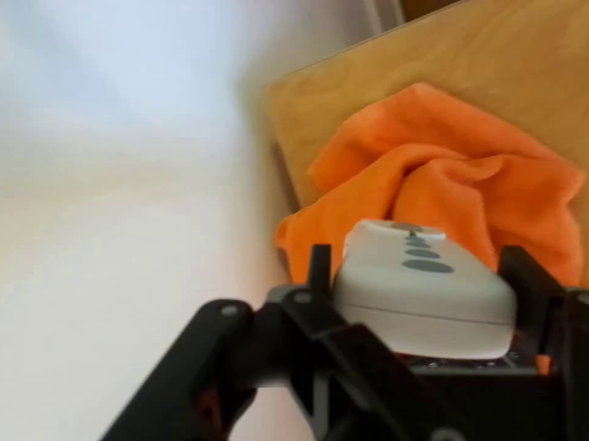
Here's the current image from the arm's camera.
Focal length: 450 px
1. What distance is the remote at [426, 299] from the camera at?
13.2 cm
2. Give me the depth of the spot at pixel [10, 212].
32.7 cm
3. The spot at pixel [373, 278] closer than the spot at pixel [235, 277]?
Yes
